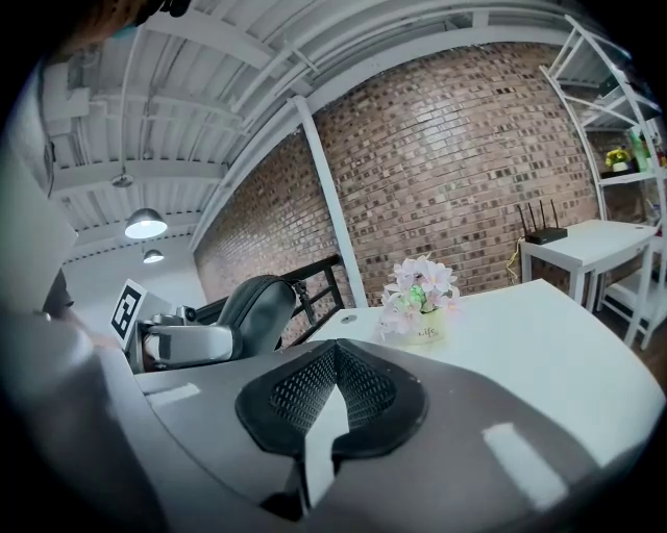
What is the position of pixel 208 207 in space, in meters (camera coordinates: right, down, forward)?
(-2.341, -1.024, 2.378)

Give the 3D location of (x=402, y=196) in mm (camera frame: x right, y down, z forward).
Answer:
(478, -472, 1018)

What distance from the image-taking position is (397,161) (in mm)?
972

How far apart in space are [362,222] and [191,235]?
5263 mm

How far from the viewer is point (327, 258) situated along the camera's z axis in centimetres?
128.6

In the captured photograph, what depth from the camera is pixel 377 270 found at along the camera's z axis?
4.076ft

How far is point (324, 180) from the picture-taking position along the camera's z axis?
3.685 feet

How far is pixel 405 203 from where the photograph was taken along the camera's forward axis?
102.1 cm

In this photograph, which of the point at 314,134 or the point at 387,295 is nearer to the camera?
the point at 387,295

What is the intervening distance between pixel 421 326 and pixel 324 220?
1.225 meters

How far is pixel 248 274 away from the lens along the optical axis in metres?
2.282

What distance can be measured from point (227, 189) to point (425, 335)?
2932 millimetres

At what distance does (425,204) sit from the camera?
0.956 metres

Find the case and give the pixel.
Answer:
(256, 308)

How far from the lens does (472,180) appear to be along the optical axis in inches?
29.81

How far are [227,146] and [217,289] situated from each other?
3.170m

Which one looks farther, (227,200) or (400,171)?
(227,200)

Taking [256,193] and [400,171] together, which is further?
[256,193]
